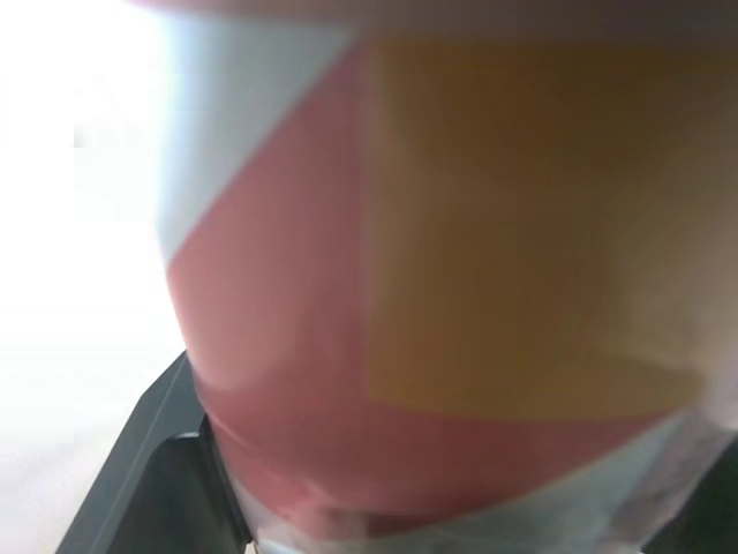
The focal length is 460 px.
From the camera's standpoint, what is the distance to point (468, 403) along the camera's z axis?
0.234ft

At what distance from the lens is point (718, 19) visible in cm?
9.5

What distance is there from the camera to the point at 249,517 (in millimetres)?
67

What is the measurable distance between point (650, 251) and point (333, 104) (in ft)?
0.233

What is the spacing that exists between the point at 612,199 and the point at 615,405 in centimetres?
3.9

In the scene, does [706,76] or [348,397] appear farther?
[706,76]

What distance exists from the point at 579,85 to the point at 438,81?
28 millimetres

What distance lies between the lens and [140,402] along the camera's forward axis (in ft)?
0.225

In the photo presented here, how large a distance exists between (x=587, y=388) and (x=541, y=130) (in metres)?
0.048

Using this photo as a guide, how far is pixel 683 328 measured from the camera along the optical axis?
0.095 metres

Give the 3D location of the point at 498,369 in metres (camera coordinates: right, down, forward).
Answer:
(0.021, 0.015, 0.074)

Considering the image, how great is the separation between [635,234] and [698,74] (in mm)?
37

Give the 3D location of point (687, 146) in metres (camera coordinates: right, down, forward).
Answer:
(0.067, -0.027, 0.094)

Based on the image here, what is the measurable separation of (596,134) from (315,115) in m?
0.056

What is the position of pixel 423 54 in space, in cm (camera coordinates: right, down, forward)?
(1.1, -4.3, 8.9)

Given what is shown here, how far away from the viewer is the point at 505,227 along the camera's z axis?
80 mm

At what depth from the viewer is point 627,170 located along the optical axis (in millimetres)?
90

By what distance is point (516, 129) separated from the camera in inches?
3.33

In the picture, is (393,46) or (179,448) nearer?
(179,448)

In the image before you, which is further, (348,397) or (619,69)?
(619,69)

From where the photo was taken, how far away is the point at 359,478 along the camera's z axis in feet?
0.197
